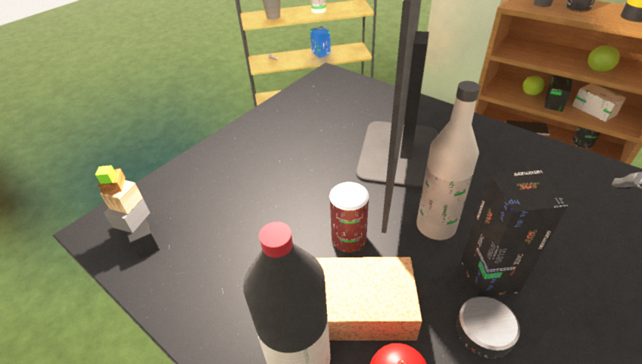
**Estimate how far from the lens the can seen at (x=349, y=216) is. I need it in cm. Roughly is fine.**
66 cm.

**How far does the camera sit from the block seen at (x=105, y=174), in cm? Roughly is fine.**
66 cm.

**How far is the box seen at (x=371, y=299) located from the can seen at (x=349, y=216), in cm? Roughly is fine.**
14 cm.

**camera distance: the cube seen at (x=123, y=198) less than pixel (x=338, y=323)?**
No.

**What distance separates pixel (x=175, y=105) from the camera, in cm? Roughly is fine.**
249 cm.

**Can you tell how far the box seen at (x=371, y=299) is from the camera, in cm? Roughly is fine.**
60 cm.

